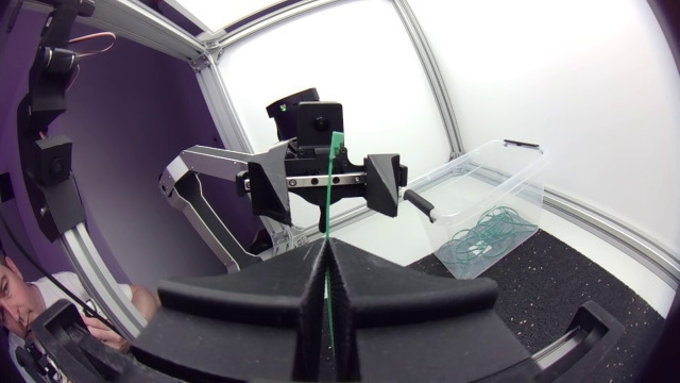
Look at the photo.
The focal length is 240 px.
Depth estimate for pixel [375, 93], please. Round it. Use a full sentence. -> Judging by eye, pixel [375, 93] is 31 inches from the camera.
I'd like the distance from the camera to pixel [126, 211]. Round it. Use a full sentence. -> From where the picture was taken, pixel [126, 211] is about 47 inches away.
depth of pixel [419, 116]
Round it. Use a full sentence. -> Pixel [419, 116] sits 32 inches from the camera.
How far away does pixel [186, 130] sit from the point where this was shot? Round it. Use a full sentence. -> Pixel [186, 130] sits 88 inches from the camera.
Estimate the real-world distance between pixel [186, 130] and pixel [515, 138]. Round it. Use a full sentence. -> distance from pixel [186, 130] to pixel [515, 138] is roughly 107 inches
Relative to the camera, is pixel [436, 269] farther off than pixel [459, 248]? Answer yes or no. -> yes
How far does pixel [375, 93] sit from pixel [459, 248]? Round it. Use a full sentence. -> The estimated distance from pixel [375, 93] to pixel [459, 248] is 24 inches.
